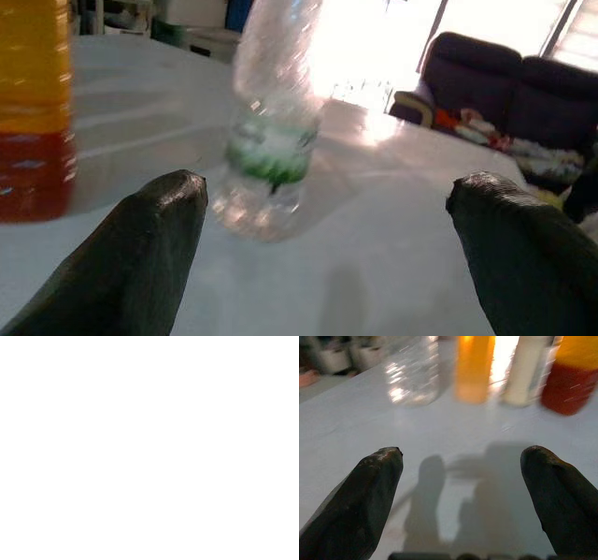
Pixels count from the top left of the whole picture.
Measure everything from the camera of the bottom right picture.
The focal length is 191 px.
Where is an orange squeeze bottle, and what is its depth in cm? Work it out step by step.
Pixel: (474, 368)
Edges: (455, 368), (491, 370)
Size in the image = sqrt((491 - 455)^2 + (370 - 368)^2) = 36 px
True size ≈ 4.3 cm
Depth = focal length * true size / size in the image = 191 * 4.3 / 36 = 22.8 cm
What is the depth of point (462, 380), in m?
0.236
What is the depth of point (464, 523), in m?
0.126
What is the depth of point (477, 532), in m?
0.120
